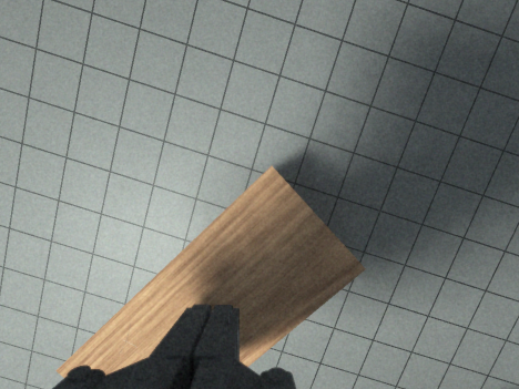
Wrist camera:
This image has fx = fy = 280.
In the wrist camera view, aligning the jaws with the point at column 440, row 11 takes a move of 9 centimeters to the right and 13 centimeters up.
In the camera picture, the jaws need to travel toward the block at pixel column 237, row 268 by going up.
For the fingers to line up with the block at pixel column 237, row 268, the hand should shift 1 centimeter to the right.
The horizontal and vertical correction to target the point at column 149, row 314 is 3 centimeters to the left and 0 centimeters up.
